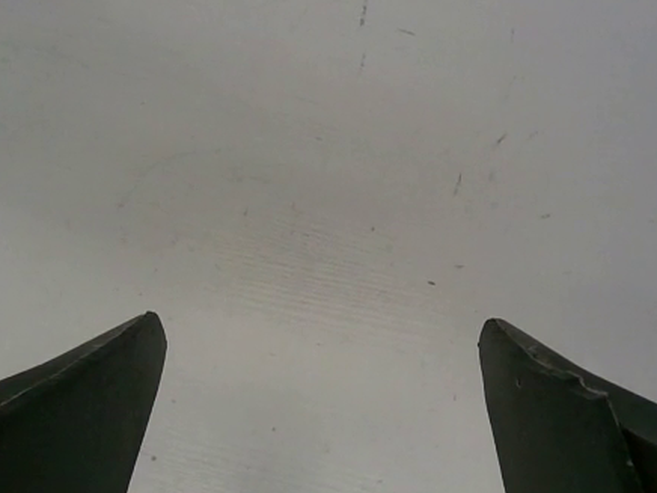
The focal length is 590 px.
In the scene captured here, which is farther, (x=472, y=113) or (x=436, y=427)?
(x=472, y=113)

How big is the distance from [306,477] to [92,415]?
0.893 feet

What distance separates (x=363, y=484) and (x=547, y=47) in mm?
321

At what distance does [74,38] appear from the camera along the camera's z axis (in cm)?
38.9

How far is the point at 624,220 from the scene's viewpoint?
0.398 m

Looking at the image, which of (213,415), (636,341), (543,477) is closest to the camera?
(543,477)

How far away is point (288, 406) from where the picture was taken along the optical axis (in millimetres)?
361

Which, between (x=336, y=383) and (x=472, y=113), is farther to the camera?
(x=472, y=113)

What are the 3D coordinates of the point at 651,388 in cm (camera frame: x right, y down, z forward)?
(21.5, 9.4, 38.0)

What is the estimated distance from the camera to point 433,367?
14.64 inches

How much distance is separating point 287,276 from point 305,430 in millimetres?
96

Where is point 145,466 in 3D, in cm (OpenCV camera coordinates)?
(-10.9, 13.1, 34.9)

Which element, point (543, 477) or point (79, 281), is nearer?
point (543, 477)

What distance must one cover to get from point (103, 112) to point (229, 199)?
9.9cm

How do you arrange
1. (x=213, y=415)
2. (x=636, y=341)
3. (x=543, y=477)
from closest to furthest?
1. (x=543, y=477)
2. (x=213, y=415)
3. (x=636, y=341)

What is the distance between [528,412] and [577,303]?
303 millimetres

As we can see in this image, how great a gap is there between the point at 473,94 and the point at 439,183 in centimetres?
6.9

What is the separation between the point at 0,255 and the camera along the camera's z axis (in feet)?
1.193

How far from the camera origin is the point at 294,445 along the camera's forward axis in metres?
0.358

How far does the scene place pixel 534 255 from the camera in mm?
389

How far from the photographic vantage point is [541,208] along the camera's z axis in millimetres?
395

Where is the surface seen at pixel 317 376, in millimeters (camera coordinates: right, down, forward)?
(-7, 81, 366)

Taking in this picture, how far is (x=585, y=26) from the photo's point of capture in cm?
42.0
